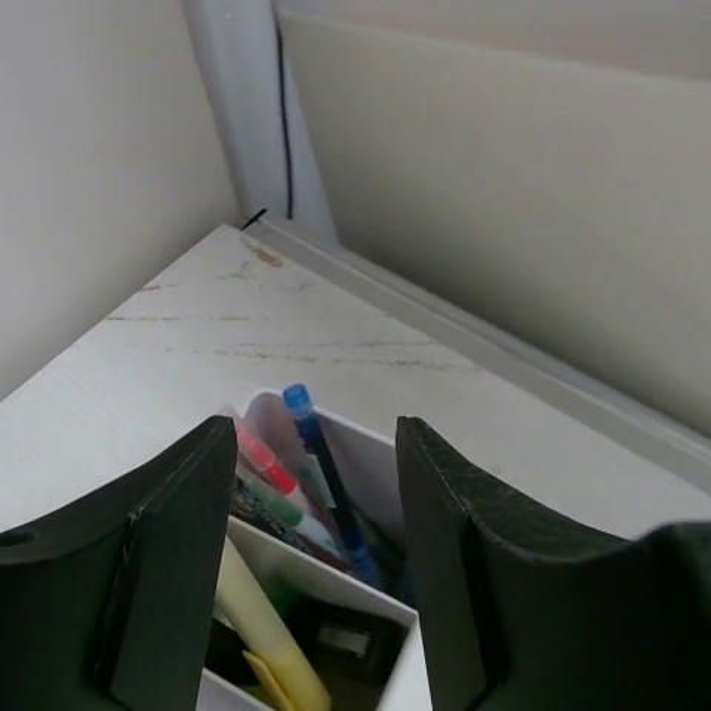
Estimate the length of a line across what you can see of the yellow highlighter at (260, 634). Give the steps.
Physical span ~ 1.6 cm
Edges: (246, 644), (281, 621)
Span in pixels = sqrt((281 - 246)**2 + (644 - 621)**2) = 42 px
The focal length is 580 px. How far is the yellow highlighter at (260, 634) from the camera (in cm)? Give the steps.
Depth = focal length * physical span / span in pixels = 580 * 1.6 / 42 = 22.1 cm
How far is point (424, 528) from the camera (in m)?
0.10
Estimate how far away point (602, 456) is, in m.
0.36
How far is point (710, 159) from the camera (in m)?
0.28
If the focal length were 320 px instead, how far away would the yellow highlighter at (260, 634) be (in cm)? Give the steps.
Depth = focal length * physical span / span in pixels = 320 * 1.6 / 42 = 12.2 cm
